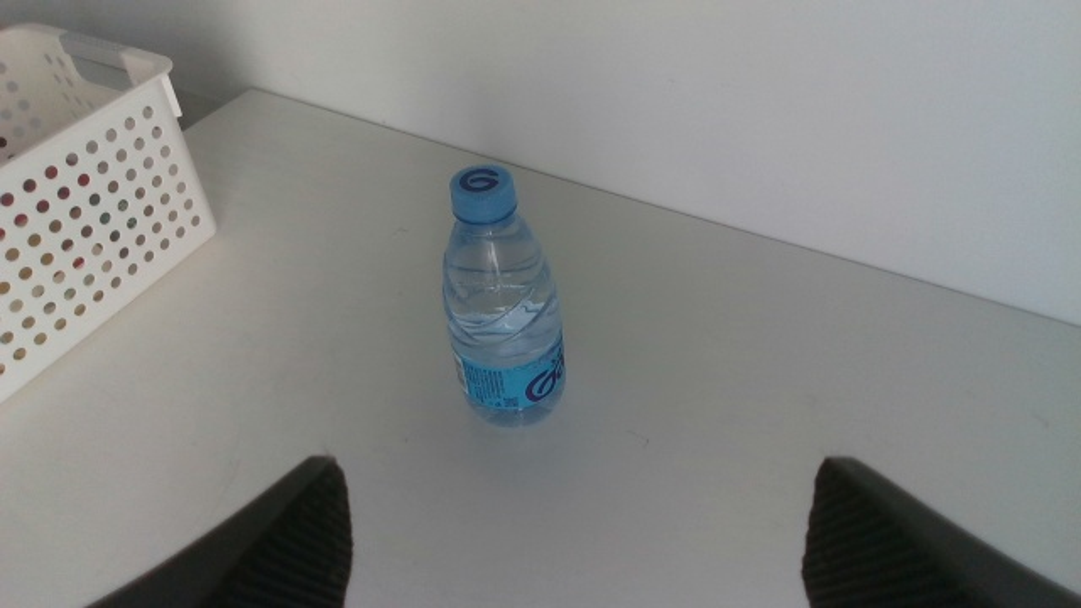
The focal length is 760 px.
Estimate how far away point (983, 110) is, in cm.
44.5
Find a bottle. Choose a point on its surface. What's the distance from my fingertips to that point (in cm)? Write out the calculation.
Where the fingertips would meet: at (583, 506), depth: about 11.9 cm
Bottle: at (500, 298), depth: about 39.4 cm
Forward = object depth - fingertip depth = 39.4 - 11.9 = 27.5 cm
Right of the fingertips: about -2.7 cm
Down from the fingertips: about -3.4 cm
Distance = sqrt(forward^2 + right^2 + down^2) = sqrt(27.5^2 + (-2.7)^2 + (-3.4)^2) = 27.8 cm
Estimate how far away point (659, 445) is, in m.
0.452
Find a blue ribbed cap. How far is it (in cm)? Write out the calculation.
Position in the image: (482, 184)
Edges: (451, 195), (516, 195)
Size in the image = 516 - 451 = 65 px
Physical size: about 3.1 cm
Distance = focal length * physical size / size in the image = 760 * 3.1 / 65 = 36.2 cm
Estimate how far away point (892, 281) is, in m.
0.540
